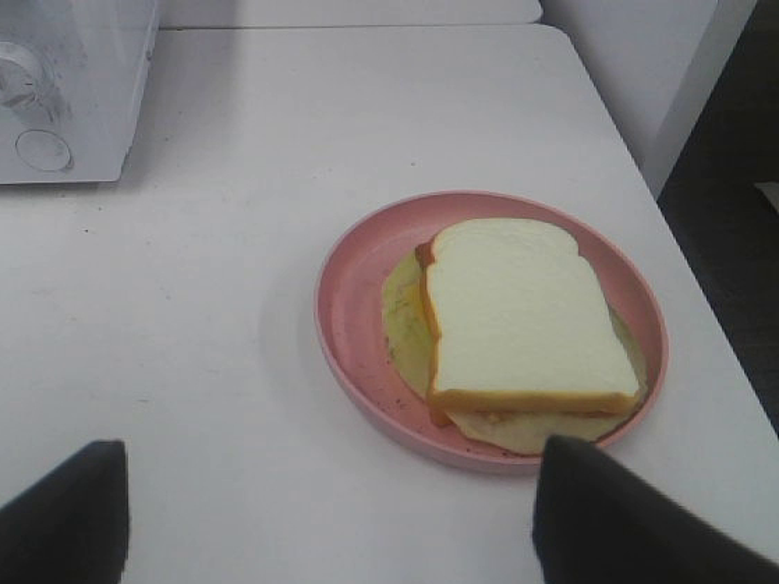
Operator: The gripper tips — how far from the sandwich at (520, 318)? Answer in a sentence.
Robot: The distance separating the sandwich at (520, 318) from the fingertips is 28.2 centimetres.
